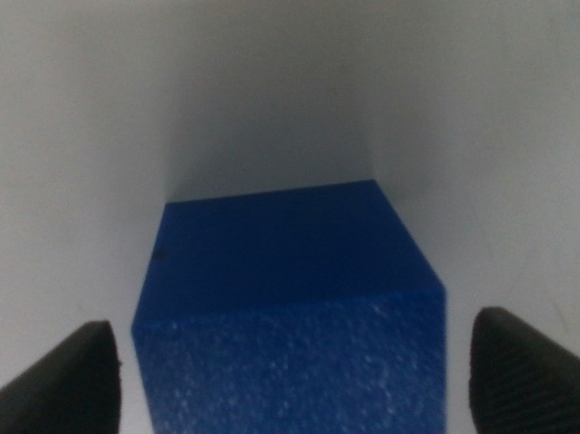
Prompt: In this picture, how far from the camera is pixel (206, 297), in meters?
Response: 0.090 meters

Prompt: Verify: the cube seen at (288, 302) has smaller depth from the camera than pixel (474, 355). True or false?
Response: true

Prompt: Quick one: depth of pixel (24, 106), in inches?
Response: 4.8 inches

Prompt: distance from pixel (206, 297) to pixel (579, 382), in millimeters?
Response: 56 millimeters

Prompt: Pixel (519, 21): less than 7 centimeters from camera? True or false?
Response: false

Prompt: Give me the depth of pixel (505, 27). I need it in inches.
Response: 4.9 inches

